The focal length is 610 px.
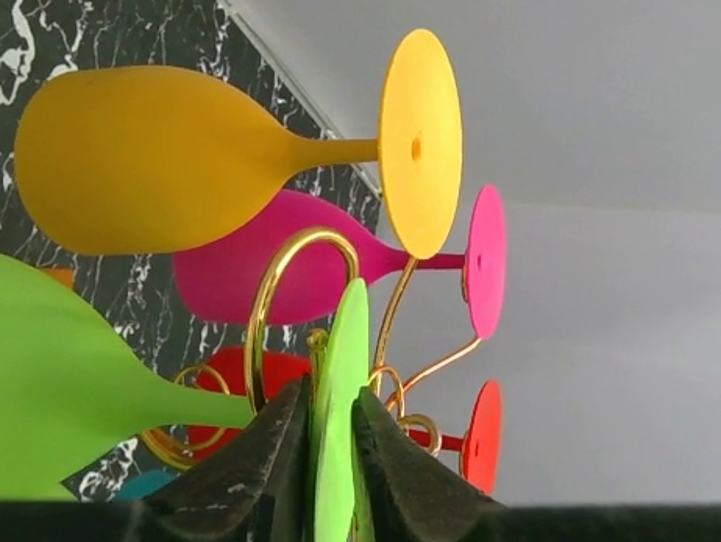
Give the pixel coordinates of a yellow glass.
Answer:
(159,156)

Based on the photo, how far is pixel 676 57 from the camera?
659 mm

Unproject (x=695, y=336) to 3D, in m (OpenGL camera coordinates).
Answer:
(0.482, -0.095, -0.889)

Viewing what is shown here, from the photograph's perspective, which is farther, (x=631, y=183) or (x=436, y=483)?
(x=631, y=183)

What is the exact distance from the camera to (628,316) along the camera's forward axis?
0.936m

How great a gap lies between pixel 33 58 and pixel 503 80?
0.522 m

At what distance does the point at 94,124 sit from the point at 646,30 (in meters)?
0.588

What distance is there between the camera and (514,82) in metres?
0.756

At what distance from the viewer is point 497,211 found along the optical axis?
0.312 metres

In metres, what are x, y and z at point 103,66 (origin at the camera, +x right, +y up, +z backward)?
(-0.213, 0.170, -0.507)

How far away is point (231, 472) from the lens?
8.2 centimetres

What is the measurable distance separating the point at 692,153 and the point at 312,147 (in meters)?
0.745

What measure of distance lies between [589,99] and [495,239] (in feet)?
1.712

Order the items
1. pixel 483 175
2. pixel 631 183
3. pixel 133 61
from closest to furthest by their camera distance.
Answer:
pixel 133 61 → pixel 631 183 → pixel 483 175

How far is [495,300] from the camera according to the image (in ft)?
1.051

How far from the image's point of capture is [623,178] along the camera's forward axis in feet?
2.996

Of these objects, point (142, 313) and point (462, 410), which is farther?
point (462, 410)

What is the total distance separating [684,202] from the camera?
3.073 ft

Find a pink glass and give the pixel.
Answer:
(219, 278)
